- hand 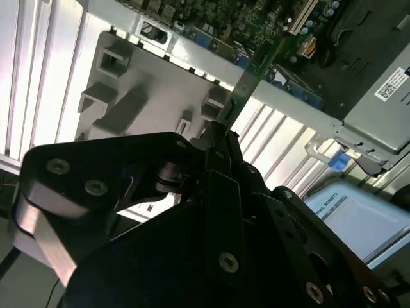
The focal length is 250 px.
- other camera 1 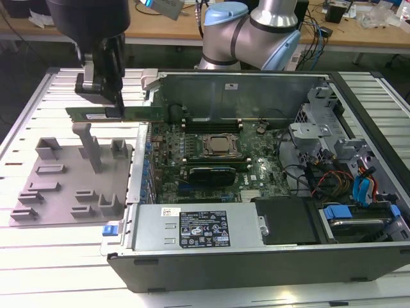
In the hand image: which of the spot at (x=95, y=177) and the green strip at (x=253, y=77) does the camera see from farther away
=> the green strip at (x=253, y=77)
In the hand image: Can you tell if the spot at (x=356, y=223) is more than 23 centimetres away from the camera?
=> yes
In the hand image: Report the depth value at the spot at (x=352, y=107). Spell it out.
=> twenty-two centimetres
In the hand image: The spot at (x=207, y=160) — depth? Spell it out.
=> twelve centimetres
